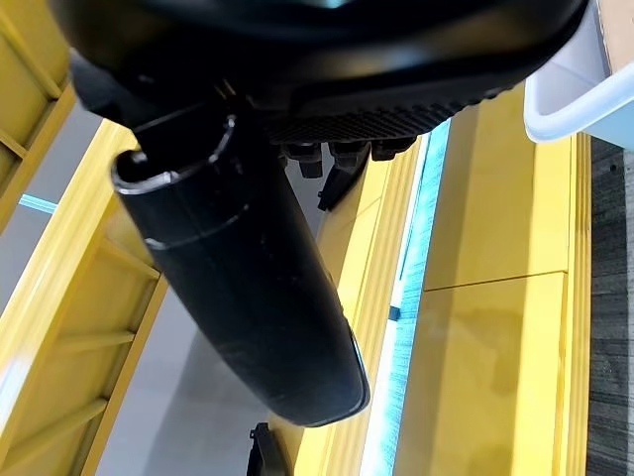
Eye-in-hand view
Measured from the camera, the farther of the spot at column 500, row 325 and the spot at column 579, row 27 is the spot at column 500, row 325.
Comparing the spot at column 522, row 262 and the spot at column 38, row 269, the smaller distance from the camera belongs to the spot at column 38, row 269.
The spot at column 320, row 381 and the spot at column 579, row 27 are 0.087m apart.
Between the spot at column 366, row 73 and the spot at column 590, row 121, the one that lies farther from the camera is the spot at column 590, row 121.
The estimated depth of the spot at column 320, row 381 from the camera is 0.079m.
